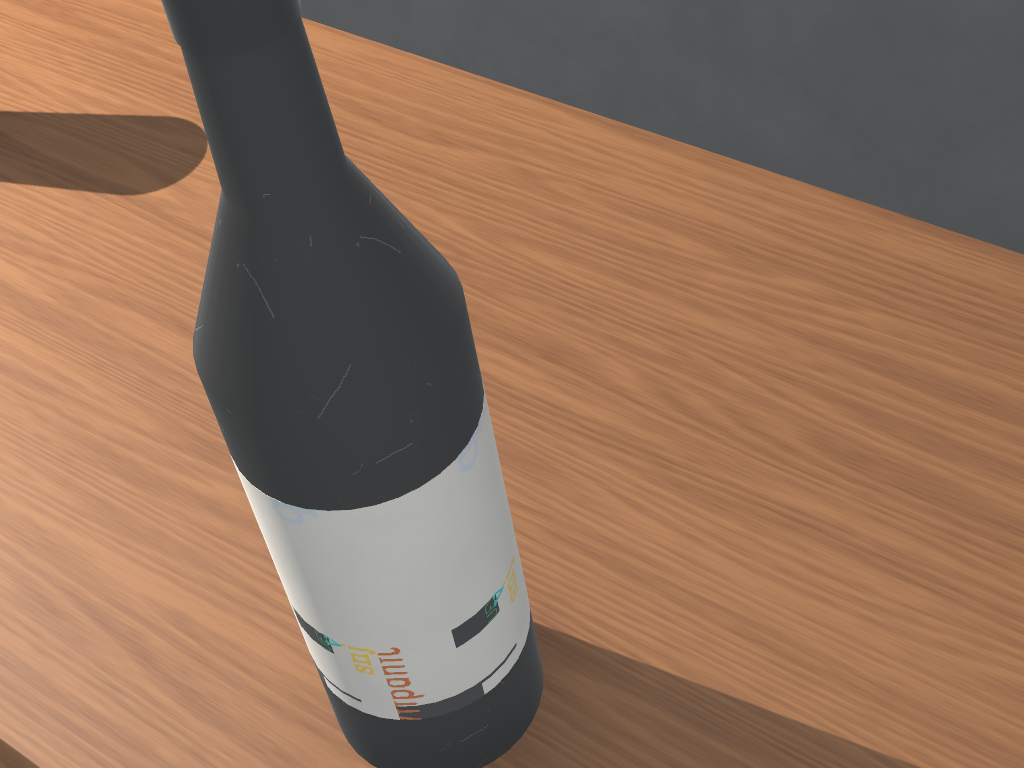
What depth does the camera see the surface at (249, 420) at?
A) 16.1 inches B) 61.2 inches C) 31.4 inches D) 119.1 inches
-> A
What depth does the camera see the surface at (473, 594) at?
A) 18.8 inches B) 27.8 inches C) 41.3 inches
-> A
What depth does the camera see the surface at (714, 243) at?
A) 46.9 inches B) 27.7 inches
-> B
